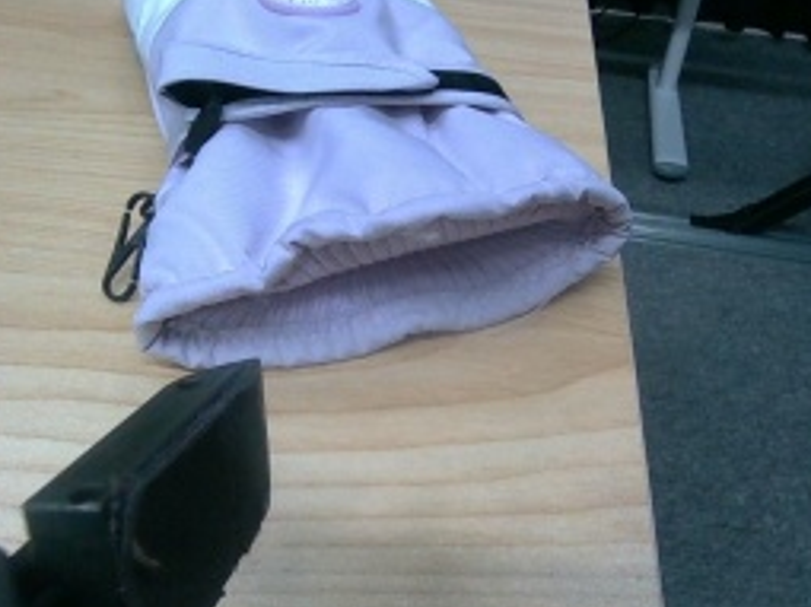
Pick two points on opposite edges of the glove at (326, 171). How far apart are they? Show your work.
Actual size ≈ 9.9 cm
Endpoints: (167, 178), (583, 162)
Size in pixels = √((583 − 167)² + (178 − 162)²) = 416 px
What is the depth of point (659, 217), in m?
1.301
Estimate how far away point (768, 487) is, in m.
0.907
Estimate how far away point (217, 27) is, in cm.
19.0
